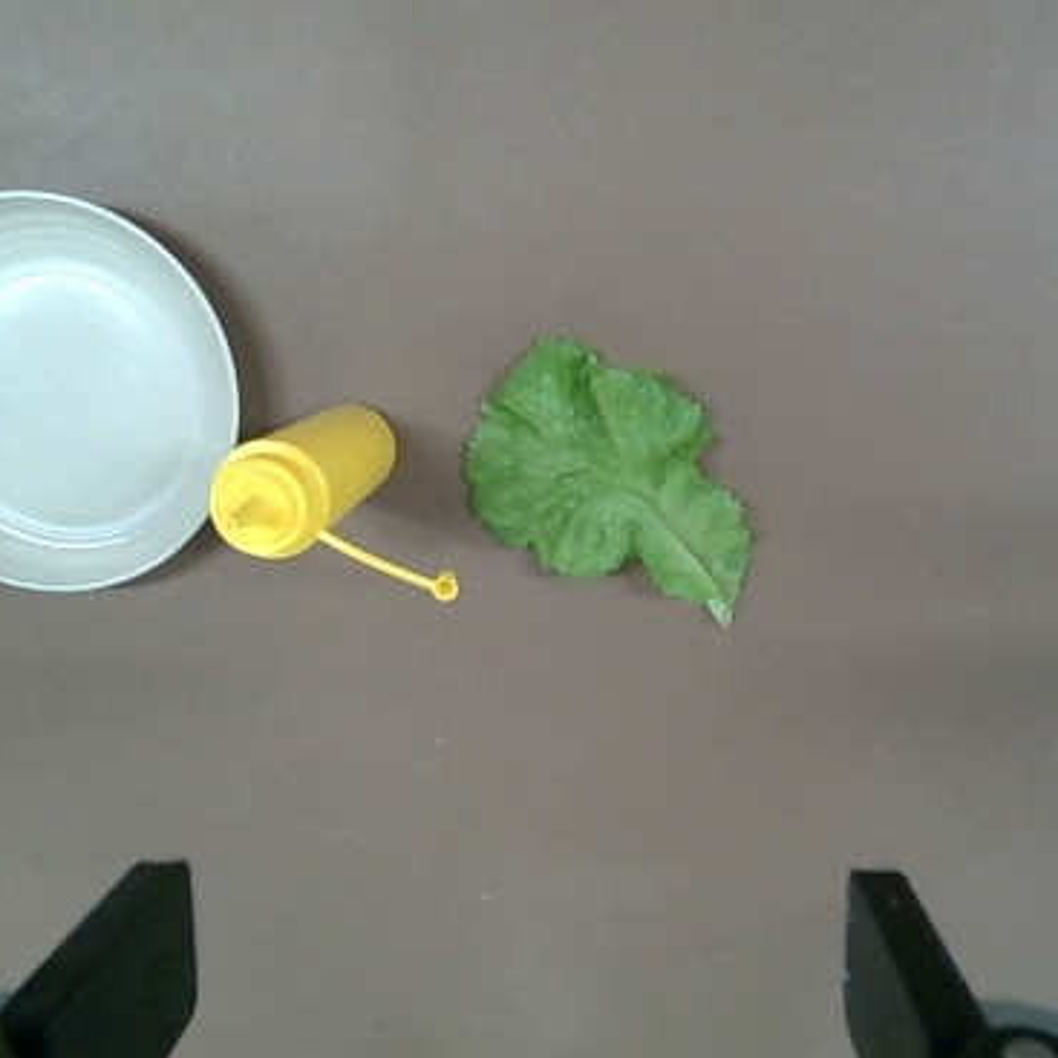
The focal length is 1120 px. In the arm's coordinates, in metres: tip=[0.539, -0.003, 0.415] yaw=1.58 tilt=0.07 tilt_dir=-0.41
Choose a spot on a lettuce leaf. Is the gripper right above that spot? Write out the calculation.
Lettuce leaf: pixel (580, 462)
Spot straight below the gripper: (595, 466)
Offset right in the image ≈ -0.008 m
Offset up in the image ≈ 0.002 m
Image right, in the arm's axes = (cos(yaw), sin(yaw)) = (cos(1.58), sin(1.58)) = (-0.009, 1.000)
Image up, in the arm's axes = (-sin(yaw), cos(yaw)) = (-1.000, -0.009)
Move = offset right * image right + offset up * image up = -0.008 * (-0.009, 1.000) + 0.002 * (-1.000, -0.009) = (-0.002, -0.008) m
Target = tip + move = (0.539, -0.003) + (-0.002, -0.008) = (0.537, -0.011) m
Distance to move = sqrt((-0.002)^2 + (-0.008)^2) = 0.008 m
Lined up (within 0.02 m)? 0.008 < 0.02, so yes
